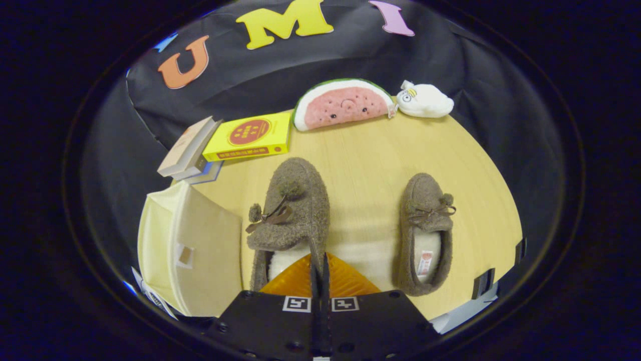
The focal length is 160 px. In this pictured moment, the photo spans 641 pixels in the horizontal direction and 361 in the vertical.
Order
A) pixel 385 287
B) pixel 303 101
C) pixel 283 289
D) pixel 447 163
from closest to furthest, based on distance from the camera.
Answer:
pixel 283 289 → pixel 385 287 → pixel 447 163 → pixel 303 101

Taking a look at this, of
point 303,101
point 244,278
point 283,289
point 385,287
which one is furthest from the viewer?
point 303,101

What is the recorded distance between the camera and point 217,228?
22.3cm

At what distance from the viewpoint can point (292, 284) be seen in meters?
0.08

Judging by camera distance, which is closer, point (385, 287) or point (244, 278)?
point (385, 287)

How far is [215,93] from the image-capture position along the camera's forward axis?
0.49m

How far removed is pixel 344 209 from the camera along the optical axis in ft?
0.98

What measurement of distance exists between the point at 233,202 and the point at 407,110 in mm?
591

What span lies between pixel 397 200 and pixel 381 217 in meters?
0.05

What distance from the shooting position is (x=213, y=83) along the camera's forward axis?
1.472ft

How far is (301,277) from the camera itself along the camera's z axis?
0.307 feet

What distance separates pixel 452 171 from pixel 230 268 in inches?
21.18

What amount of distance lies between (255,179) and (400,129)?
1.444 ft

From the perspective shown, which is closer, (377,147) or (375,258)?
(375,258)

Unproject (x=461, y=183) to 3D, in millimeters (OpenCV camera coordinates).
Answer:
(326, 0, 281)

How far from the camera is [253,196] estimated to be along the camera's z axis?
0.35m

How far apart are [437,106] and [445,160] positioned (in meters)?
0.21

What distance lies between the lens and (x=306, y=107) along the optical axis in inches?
15.23

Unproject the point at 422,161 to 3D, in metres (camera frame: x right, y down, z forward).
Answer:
(0.236, -0.060, 0.338)

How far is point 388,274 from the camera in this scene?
21.0cm

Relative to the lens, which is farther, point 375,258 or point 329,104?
point 329,104

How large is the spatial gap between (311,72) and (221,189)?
61.0 centimetres

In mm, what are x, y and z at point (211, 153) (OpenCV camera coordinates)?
(-330, -101, 375)
